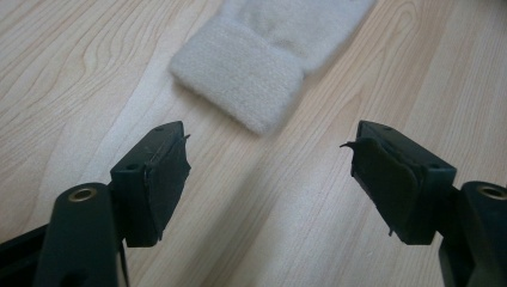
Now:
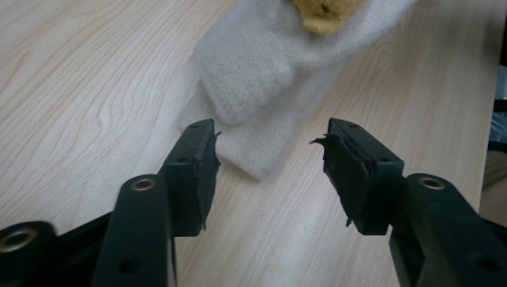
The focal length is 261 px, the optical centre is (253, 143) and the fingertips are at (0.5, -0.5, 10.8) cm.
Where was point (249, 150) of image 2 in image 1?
[247, 98]
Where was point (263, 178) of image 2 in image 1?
[263, 133]
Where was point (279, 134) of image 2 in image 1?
[282, 84]
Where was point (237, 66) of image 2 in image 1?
out of view
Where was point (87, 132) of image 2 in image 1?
[70, 72]
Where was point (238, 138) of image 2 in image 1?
[236, 84]
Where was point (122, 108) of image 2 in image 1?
[110, 50]
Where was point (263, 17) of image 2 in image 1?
out of view
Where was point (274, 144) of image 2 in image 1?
[276, 94]
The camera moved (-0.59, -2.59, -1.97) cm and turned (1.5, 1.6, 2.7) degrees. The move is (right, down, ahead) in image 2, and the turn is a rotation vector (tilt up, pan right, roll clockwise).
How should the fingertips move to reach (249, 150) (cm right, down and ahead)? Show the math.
In image 1: (247, 98)
Lens distortion: small
With the camera's turn undone = (247, 98) rotated by (-1.5, -1.6, -2.7) degrees = (238, 105)
Shift in y = 105 - 150 = -45 px
Pixels from centre = 105 - 143 = -38 px
Depth = (focal length · move down - pixels from centre · move ahead) / shift = (261 · (-2.59) - (-38) · (-1.97)) / (-45) = (-675.99 - 74.86) / (-45) = -750.85 / (-45) = 16.7 cm
Right of the camera = (x - centre x) · depth / focal length = (249 - 253) · 16.7 / 261 = -0.3 cm
Down from the camera = (y - centre y) · depth / focal length = (150 - 143) · 16.7 / 261 = 0.4 cm
Offset = (right, down, depth) - fingertips = (-0.3, 0.4, 16.7) - (0.5, -0.5, 10.8) = (-0.8, 0.9, 5.9) cm
Between the fingers? no
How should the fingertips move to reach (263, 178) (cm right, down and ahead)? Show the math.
In image 1: (263, 133)
Lens distortion: small
With the camera's turn undone = (263, 133) rotated by (-1.5, -1.6, -2.7) degrees = (255, 140)
Shift in y = 140 - 178 = -38 px
Pixels from centre = 140 - 143 = -3 px
Depth = (focal length · move down - pixels from centre · move ahead) / shift = (261 · (-2.59) - (-3) · (-1.97)) / (-38) = (-675.99 - 5.91) / (-38) = -681.9 / (-38) = 17.9 cm
Right of the camera = (x - centre x) · depth / focal length = (263 - 253) · 17.9 / 261 = 0.7 cm
Down from the camera = (y - centre y) · depth / focal length = (178 - 143) · 17.9 / 261 = 2.4 cm
Offset = (right, down, depth) - fingertips = (0.7, 2.4, 17.9) - (0.5, -0.5, 10.8) = (0.2, 2.9, 7.1) cm
Between the fingers? no
